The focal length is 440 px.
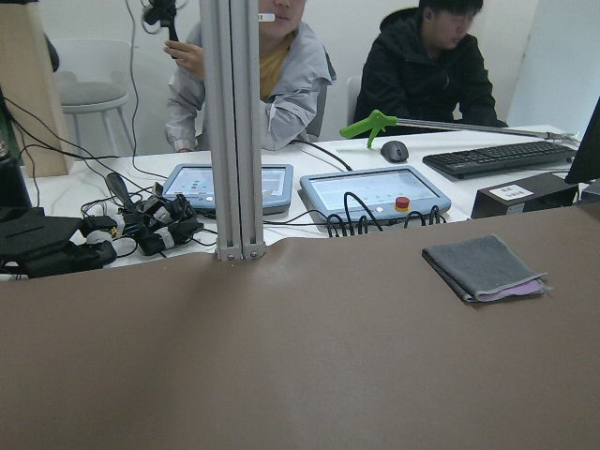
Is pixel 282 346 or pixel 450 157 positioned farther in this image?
pixel 450 157

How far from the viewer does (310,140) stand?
1.397 metres

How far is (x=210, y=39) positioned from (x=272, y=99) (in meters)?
0.824

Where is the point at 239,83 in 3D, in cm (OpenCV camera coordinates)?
(-7.2, -16.9, 51.3)

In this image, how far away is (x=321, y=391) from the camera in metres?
0.438

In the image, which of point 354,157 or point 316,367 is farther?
point 354,157

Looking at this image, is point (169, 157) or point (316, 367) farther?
point (169, 157)

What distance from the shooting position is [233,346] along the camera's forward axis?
487 mm

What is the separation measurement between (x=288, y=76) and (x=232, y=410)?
105.3 cm

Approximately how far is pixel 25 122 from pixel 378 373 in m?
1.013

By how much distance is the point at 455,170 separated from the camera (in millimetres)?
1122

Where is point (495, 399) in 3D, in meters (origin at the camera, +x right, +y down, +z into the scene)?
(0.194, 0.171, 0.433)

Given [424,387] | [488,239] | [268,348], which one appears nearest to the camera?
[424,387]

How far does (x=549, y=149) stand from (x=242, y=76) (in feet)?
3.524

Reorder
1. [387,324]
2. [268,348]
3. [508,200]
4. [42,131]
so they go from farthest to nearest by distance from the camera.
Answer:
[42,131] > [508,200] > [387,324] > [268,348]

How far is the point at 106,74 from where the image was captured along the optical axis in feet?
7.056

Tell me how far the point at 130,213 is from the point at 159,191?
0.091 meters

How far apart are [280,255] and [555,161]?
98.1cm

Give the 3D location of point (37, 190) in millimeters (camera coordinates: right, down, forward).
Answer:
(-626, -88, 1037)

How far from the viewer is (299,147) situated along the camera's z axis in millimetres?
1294

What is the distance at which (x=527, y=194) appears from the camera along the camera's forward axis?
0.906m

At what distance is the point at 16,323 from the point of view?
0.510 meters

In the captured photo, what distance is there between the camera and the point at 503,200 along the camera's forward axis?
0.884 meters
